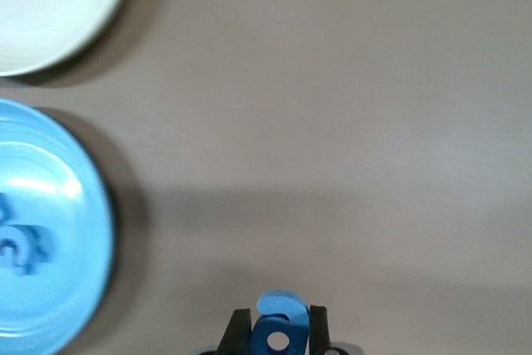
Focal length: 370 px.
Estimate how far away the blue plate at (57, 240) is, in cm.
27.9
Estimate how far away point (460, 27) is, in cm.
25.6
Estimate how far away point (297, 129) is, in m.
0.27
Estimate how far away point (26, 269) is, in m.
0.29
